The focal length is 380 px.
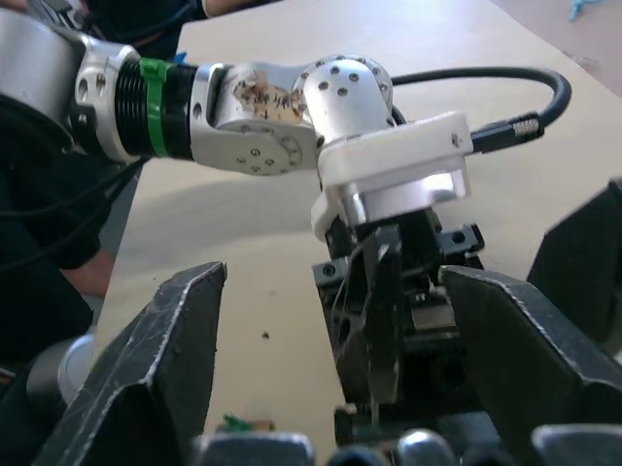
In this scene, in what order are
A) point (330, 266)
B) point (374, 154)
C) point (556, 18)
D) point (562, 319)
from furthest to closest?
point (556, 18), point (330, 266), point (374, 154), point (562, 319)

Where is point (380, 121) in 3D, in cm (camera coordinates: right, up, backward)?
(3.2, 5.2, -18.7)

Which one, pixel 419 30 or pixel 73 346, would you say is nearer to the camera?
pixel 73 346

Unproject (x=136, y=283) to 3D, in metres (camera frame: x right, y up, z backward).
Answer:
(-0.117, -0.036, -0.251)

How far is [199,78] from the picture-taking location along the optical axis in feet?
0.69

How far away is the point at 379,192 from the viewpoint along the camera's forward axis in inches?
4.35

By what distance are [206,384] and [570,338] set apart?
67mm

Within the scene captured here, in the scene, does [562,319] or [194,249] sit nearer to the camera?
[562,319]

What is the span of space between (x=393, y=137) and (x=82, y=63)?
0.19m

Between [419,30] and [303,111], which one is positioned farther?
[419,30]

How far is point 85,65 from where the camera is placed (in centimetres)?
20.7

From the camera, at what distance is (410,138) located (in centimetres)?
10.9

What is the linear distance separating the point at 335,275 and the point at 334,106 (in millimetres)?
89

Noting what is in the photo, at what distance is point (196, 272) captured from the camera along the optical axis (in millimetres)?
89

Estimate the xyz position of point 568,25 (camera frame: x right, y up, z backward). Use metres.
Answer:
(0.238, 0.191, -0.360)

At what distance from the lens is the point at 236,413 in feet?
0.58

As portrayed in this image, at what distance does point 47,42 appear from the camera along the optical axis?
8.00 inches

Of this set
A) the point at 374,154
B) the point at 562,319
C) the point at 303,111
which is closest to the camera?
the point at 562,319

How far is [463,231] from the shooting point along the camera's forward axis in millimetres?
159

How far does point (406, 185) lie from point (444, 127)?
2.0 cm

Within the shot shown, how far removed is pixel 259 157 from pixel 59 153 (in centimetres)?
11.6

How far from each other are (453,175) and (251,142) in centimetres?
13.5

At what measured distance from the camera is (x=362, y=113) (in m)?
0.19
